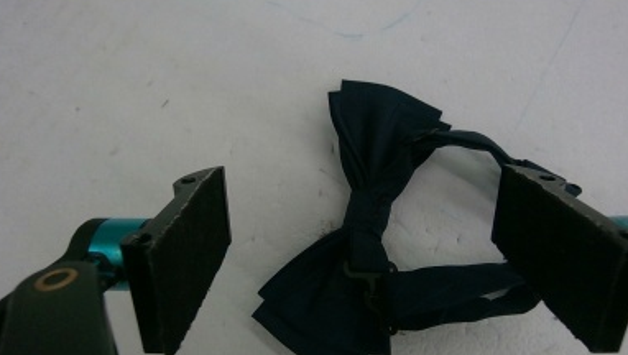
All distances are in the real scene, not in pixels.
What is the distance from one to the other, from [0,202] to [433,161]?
0.653 ft

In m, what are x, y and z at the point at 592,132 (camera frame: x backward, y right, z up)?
(-0.156, 0.125, 0.020)

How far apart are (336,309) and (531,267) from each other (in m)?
0.071

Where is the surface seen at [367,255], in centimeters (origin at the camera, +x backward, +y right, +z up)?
(-13.4, 2.0, -2.9)

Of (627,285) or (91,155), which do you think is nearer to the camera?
(627,285)

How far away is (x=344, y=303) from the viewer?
0.134 meters

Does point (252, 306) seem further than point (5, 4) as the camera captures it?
No

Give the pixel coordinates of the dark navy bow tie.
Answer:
[370, 247]

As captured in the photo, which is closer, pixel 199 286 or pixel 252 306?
pixel 199 286

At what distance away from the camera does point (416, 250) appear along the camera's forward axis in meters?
0.149

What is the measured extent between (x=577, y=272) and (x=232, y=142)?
0.452 ft

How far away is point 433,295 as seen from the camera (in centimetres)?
12.4

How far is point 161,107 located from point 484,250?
16.1cm

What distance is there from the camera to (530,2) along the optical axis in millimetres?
176

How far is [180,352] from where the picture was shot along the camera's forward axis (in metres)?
0.146

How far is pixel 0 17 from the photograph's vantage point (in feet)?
0.643

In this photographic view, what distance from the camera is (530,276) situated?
88 mm

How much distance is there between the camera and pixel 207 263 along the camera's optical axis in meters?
0.088
